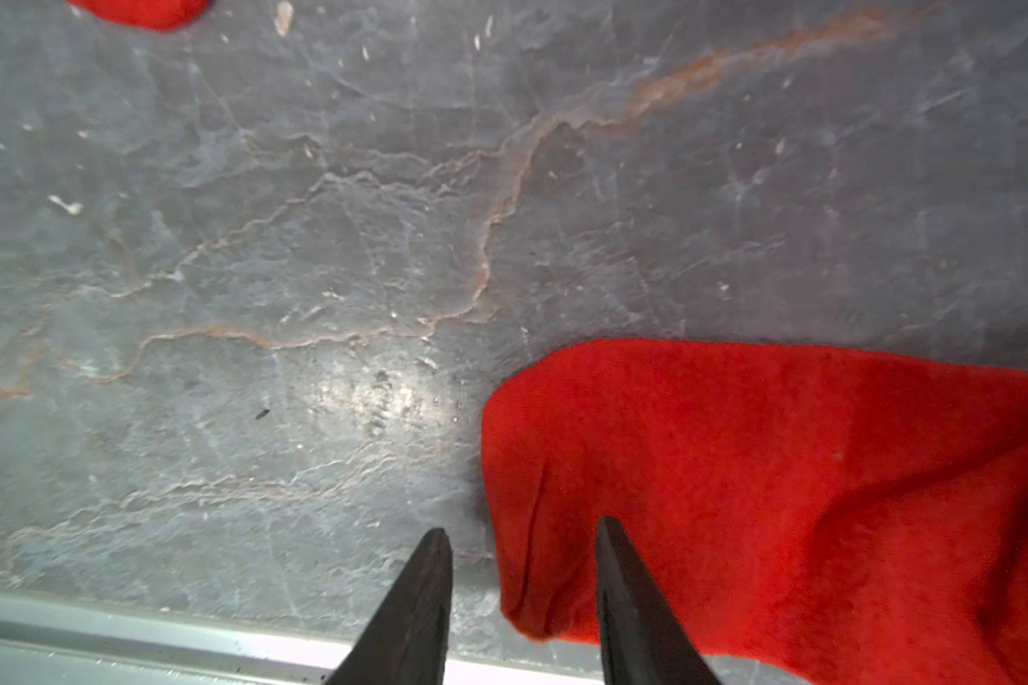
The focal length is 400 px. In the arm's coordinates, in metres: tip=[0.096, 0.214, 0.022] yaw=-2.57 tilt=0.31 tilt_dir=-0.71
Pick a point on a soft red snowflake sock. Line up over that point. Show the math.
Soft red snowflake sock: pixel (852, 502)
Going straight down, the gripper lands at: (523, 531)
Error right in the picture ≈ 0.082 m
Error up in the picture ≈ 0.011 m
Picture right, in the arm's axes = (cos(yaw), sin(yaw)) = (cos(-2.57), sin(-2.57)) = (-0.841, -0.541)
Picture up, in the arm's axes = (-sin(yaw), cos(yaw)) = (0.541, -0.841)
Move = error right · picture right + error up · picture up = 0.082 · (-0.841, -0.541) + 0.011 · (0.541, -0.841) = (-0.063, -0.054) m
Goal = tip + move = (0.096, 0.214) + (-0.063, -0.054) = (0.033, 0.160) m
Length of the move = √((-0.063)² + (-0.054)²) = 0.083 m
Lined up before the move (within 0.02 m)? 0.083 ≥ 0.02, so no
